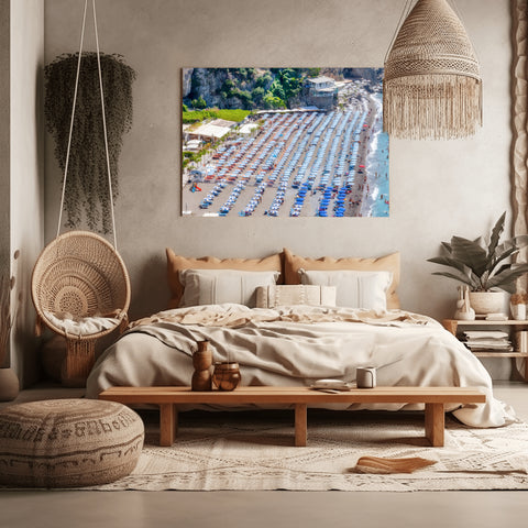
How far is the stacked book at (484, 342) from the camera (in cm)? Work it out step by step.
Edge pixels: (462, 341), (511, 341)
True size ≈ 34.8 cm
Size in the image = 511 - 462 = 49 px
Focal length ≈ 810 px
Distance from the camera = focal length · true size / size in the image = 810 · 34.8 / 49 = 575.3 cm
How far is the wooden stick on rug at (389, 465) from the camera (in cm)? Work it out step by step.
Edge pixels: (355, 464), (434, 464)
True size ≈ 31.2 cm
Size in the image = 434 - 355 = 79 px
Distance from the camera = focal length · true size / size in the image = 810 · 31.2 / 79 = 319.9 cm
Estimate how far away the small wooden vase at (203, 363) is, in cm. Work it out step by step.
Edge pixels: (203, 340), (201, 391)
True size ≈ 23.7 cm
Size in the image = √((203 - 201)² + (391 - 340)²) = 51 px
Distance from the camera = focal length · true size / size in the image = 810 · 23.7 / 51 = 376.4 cm
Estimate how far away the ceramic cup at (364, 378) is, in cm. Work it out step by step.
Edge pixels: (366, 367), (366, 388)
True size ≈ 10.0 cm
Size in the image = 388 - 367 = 21 px
Distance from the camera = focal length · true size / size in the image = 810 · 10.0 / 21 = 385.7 cm
